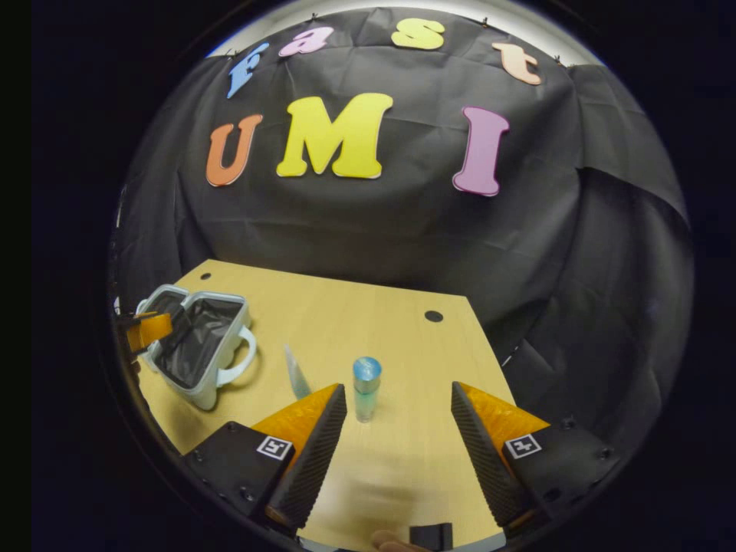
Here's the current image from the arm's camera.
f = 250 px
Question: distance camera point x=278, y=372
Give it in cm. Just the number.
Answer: 41.5

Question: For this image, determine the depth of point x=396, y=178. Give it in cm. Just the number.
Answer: 62.7

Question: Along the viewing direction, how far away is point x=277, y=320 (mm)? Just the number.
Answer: 575

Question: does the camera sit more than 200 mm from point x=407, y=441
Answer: yes

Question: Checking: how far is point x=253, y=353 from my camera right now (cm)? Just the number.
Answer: 39.7

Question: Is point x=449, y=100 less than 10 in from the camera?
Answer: no

